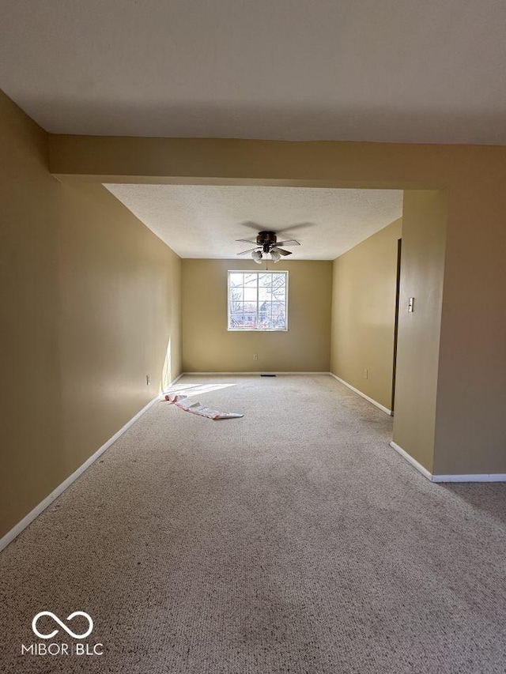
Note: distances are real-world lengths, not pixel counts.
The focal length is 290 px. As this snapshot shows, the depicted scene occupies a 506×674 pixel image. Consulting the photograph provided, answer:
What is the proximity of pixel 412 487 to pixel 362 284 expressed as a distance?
3112 mm

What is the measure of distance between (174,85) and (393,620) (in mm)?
2544

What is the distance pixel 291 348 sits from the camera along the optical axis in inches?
241

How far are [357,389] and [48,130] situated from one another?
15.1 feet

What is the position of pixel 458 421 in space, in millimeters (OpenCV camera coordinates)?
(1473, 607, 2117)

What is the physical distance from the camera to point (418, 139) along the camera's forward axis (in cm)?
192

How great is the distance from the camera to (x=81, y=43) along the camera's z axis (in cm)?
123

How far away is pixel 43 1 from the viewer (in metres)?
1.06

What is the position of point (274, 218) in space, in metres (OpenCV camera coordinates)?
(0.25, -1.37, 3.40)

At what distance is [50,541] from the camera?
1.54m

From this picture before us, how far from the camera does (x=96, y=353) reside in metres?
2.48

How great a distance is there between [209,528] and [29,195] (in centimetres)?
213

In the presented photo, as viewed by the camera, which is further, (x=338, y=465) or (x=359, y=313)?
(x=359, y=313)

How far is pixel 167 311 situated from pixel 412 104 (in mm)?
4041

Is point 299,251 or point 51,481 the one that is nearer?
point 51,481

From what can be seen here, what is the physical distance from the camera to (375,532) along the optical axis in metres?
1.61

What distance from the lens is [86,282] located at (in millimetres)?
2320

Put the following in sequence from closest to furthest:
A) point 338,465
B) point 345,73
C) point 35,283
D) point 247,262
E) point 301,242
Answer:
point 345,73
point 35,283
point 338,465
point 301,242
point 247,262

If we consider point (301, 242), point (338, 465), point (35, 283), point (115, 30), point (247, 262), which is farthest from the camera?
point (247, 262)

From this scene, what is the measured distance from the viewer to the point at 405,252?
8.27 ft

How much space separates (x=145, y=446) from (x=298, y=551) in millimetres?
1704

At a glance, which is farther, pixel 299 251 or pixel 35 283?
pixel 299 251

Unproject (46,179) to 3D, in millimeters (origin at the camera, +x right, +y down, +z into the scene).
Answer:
(-1286, -979, 1835)
